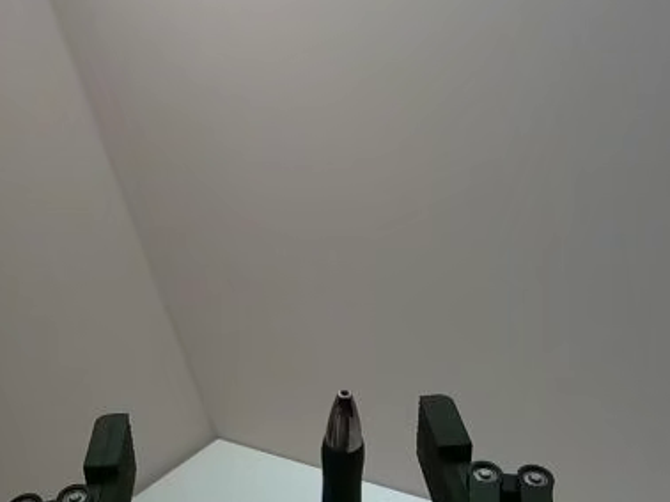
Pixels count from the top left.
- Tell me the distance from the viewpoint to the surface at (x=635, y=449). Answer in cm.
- 54.1 cm.
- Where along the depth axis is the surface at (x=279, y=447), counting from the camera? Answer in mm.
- 860 mm.
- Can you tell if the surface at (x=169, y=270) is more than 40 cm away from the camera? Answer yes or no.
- Yes.
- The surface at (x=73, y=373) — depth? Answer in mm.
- 809 mm.
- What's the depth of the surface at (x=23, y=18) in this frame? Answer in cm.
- 75.1 cm.
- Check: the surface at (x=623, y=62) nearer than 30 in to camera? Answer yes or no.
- Yes.
